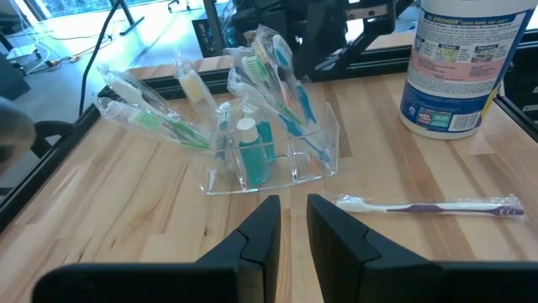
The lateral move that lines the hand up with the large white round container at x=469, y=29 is nineteen centimetres right.
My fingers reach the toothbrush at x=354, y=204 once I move nine centimetres right, eleven centimetres down and eighteen centimetres forward.
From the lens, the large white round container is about twenty-eight centimetres away.
